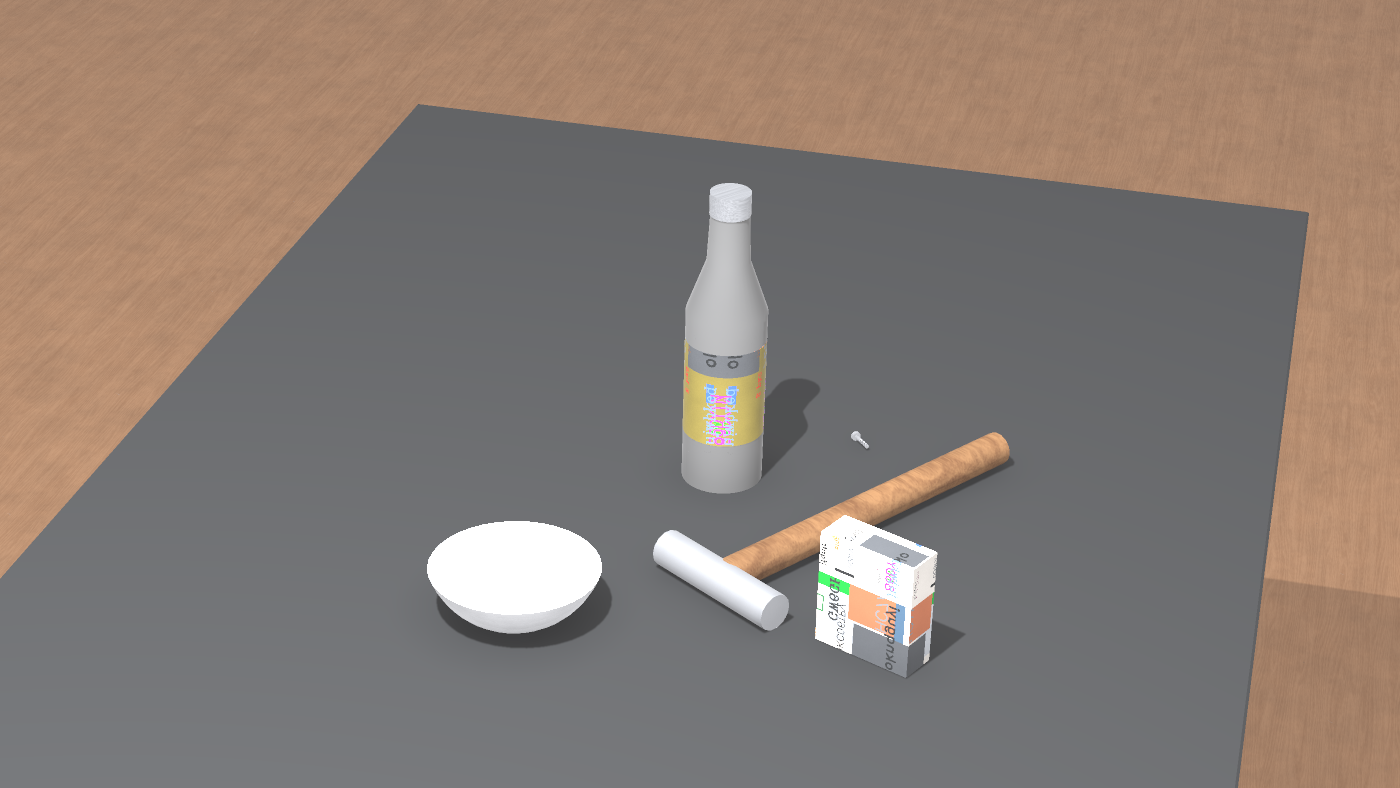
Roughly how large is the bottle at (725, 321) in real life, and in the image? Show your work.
Real span ≈ 23.7 cm
Edge pixels: (721, 493), (730, 183)
Apparent span = sqrt((730 - 721)^2 + (493 - 183)^2) = 310 px
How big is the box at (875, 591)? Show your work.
Real span ≈ 9.2 cm
Edge pixels: (870, 661), (880, 529)
Apparent span = sqrt((880 - 870)^2 + (661 - 529)^2) = 132 px
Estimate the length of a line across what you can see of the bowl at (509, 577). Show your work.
Real span ≈ 11.6 cm
Edge pixels: (429, 577), (599, 577)
Apparent span = 599 - 429 = 170 px
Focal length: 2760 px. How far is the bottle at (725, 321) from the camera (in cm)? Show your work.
Distance from the camera = focal length * real span / apparent span = 2760 * 23.7 / 310 = 211.0 cm
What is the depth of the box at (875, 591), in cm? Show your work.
Distance from the camera = focal length * real span / apparent span = 2760 * 9.2 / 132 = 192.4 cm
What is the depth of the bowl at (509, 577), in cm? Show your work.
Distance from the camera = focal length * real span / apparent span = 2760 * 11.6 / 170 = 188.3 cm
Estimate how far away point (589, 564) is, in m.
1.90
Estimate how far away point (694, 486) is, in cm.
204.5
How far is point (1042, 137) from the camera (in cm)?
480.8
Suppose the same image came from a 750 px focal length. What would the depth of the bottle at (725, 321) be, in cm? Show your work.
Distance from the camera = focal length * real span / apparent span = 750 * 23.7 / 310 = 57.3 cm
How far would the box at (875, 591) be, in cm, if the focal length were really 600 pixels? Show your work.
Distance from the camera = focal length * real span / apparent span = 600 * 9.2 / 132 = 41.8 cm
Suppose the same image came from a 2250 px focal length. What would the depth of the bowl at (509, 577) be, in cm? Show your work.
Distance from the camera = focal length * real span / apparent span = 2250 * 11.6 / 170 = 153.5 cm
